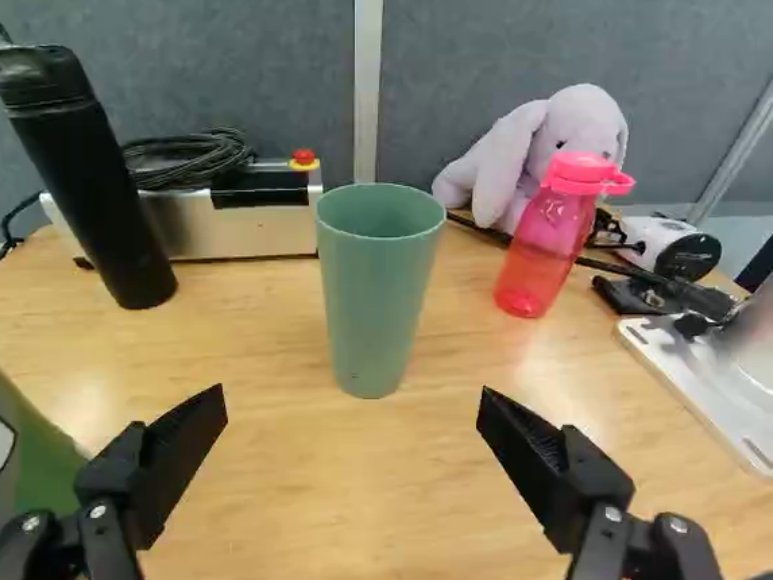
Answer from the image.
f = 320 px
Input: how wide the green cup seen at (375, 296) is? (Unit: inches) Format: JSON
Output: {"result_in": 2.9}
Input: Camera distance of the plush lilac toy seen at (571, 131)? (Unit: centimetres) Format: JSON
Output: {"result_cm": 39.0}
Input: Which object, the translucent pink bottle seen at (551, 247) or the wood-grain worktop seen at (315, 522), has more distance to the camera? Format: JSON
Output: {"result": "translucent pink bottle"}
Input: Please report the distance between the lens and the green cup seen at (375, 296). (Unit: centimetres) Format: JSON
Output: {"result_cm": 21.4}
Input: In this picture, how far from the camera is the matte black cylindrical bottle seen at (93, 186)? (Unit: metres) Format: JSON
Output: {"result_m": 0.305}
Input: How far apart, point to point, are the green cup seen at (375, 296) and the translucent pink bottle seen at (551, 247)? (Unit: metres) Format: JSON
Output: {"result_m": 0.228}
